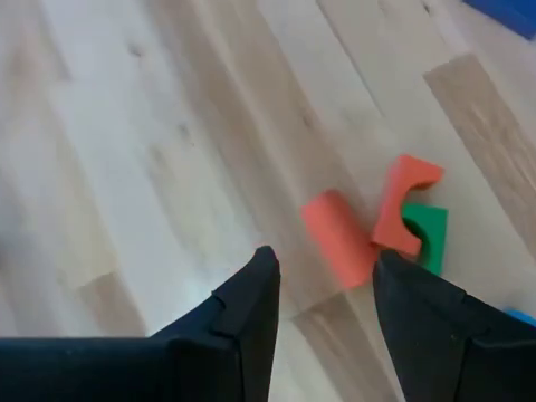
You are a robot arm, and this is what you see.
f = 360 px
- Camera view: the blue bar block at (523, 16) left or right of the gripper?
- right
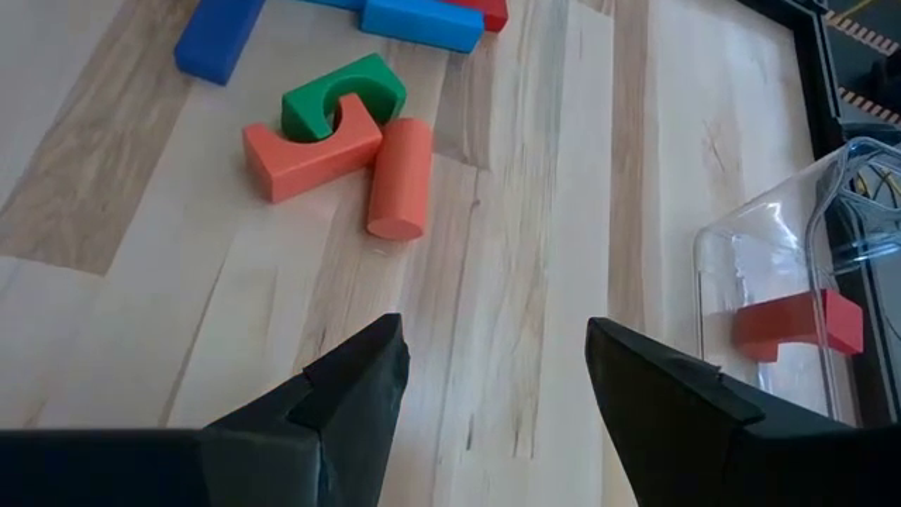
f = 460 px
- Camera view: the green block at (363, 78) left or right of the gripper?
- left
